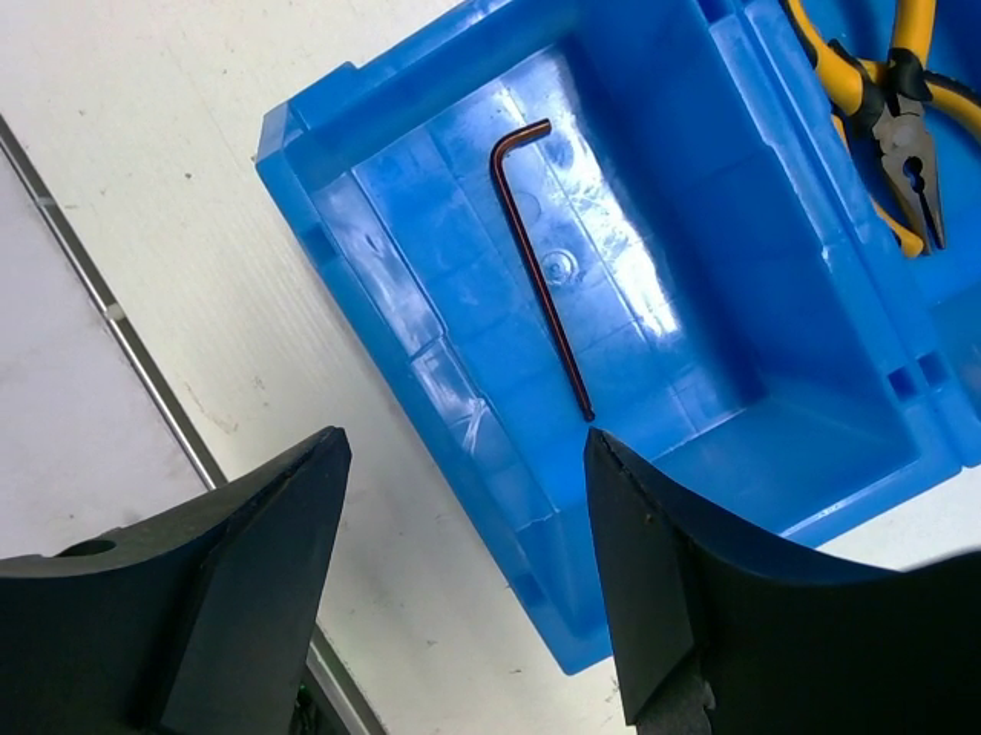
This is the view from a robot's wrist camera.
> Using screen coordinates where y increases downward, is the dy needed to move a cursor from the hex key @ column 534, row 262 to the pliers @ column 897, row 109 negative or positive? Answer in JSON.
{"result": "negative"}
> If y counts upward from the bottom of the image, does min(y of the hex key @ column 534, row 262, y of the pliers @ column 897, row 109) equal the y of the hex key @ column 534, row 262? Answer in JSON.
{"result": "yes"}
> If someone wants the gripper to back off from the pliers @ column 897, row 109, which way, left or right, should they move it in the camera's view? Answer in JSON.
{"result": "left"}
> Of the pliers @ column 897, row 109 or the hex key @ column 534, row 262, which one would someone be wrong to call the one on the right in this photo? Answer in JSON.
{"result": "the hex key"}
